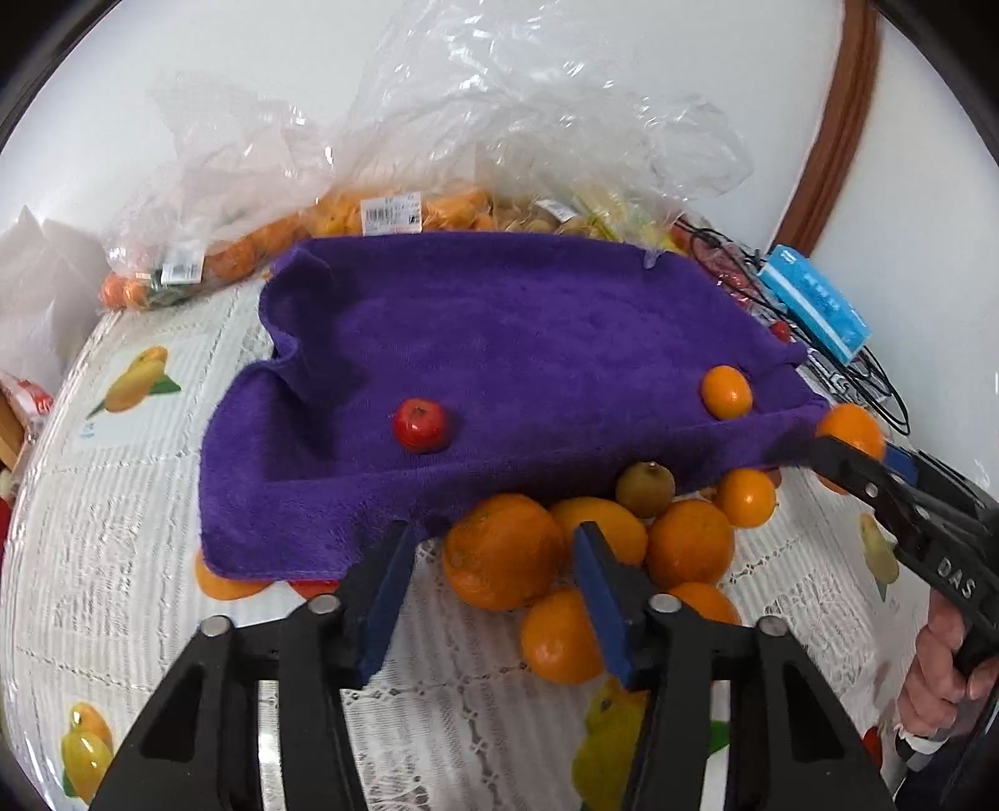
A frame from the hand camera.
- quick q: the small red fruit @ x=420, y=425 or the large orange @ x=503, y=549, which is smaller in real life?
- The small red fruit.
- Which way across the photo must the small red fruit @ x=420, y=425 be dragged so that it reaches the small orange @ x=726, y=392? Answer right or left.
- Right.
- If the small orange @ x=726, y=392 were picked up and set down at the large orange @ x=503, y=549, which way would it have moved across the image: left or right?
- Left.
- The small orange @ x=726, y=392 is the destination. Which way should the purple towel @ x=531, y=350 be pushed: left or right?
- Right.
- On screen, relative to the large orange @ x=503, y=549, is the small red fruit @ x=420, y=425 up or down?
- Up.
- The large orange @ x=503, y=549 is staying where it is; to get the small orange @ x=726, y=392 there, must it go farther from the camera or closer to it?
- Closer.
